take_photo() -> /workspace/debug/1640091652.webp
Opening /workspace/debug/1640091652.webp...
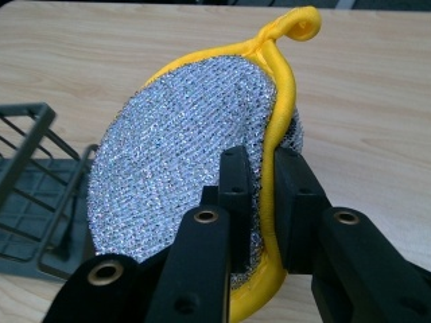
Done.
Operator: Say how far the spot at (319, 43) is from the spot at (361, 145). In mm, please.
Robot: 135mm
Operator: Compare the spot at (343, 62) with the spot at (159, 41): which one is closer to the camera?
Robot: The spot at (343, 62)
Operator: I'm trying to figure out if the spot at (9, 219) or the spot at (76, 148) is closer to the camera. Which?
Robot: The spot at (9, 219)
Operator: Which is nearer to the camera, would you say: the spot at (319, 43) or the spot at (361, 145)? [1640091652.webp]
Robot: The spot at (361, 145)
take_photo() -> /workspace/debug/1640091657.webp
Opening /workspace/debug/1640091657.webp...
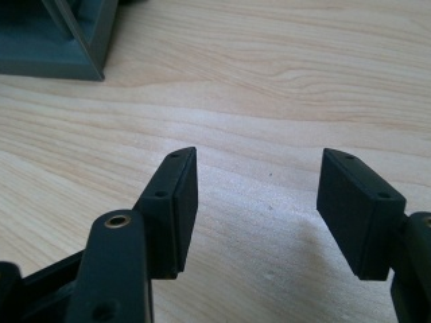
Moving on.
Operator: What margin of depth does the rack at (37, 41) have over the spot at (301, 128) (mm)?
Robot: 37mm
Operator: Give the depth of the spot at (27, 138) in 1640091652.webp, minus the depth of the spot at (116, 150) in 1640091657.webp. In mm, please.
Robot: 23mm
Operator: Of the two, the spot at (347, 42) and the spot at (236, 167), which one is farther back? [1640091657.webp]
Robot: The spot at (347, 42)
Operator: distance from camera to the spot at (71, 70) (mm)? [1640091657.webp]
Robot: 177mm
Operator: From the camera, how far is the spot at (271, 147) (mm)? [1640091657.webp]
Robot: 140mm
